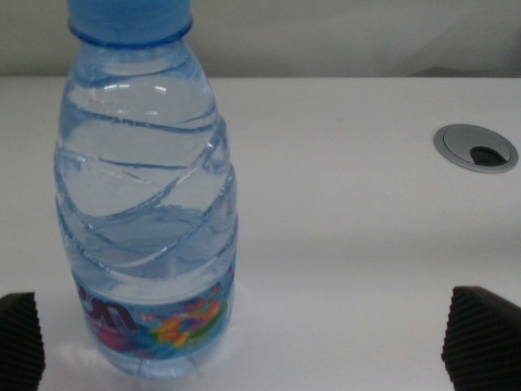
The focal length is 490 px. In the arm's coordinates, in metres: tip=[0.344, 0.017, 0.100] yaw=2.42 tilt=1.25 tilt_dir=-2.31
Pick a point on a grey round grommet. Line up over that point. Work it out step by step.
Grey round grommet: pixel (475, 147)
Where the gripper would land: below the image
Offset right in the image ≈ 0.181 m
Offset up in the image ≈ 0.230 m
Image right, in the arm's axes = (cos(yaw), sin(yaw)) = (cos(2.42), sin(2.42)) = (-0.751, 0.661)
Image up, in the arm's axes = (-sin(yaw), cos(yaw)) = (-0.661, -0.751)
Move = offset right * image right + offset up * image up = 0.181 * (-0.751, 0.661) + 0.230 * (-0.661, -0.751) = (-0.288, -0.053) m
Goal = tip + move = (0.344, 0.017) + (-0.288, -0.053) = (0.056, -0.036) m
Length of the move = sqrt((-0.288)^2 + (-0.053)^2) = 0.293 m
Already lined up (within 0.02 m)? 0.293 >= 0.02, so no
